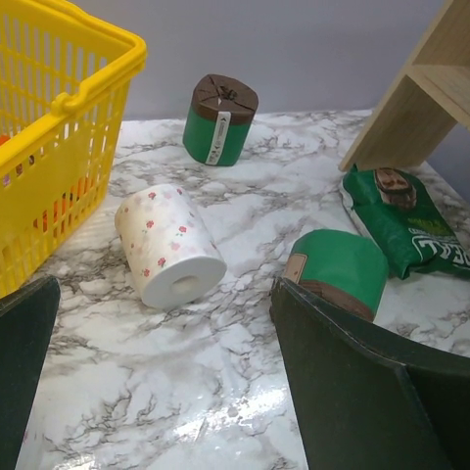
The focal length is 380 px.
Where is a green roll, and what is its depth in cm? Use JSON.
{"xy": [223, 105], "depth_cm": 60.1}
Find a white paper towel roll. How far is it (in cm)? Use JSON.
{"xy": [173, 257], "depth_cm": 41.4}
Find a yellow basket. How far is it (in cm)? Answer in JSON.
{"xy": [38, 72], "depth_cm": 49.1}
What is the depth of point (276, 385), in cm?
45.2
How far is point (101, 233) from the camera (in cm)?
54.5
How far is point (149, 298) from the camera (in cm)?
44.7
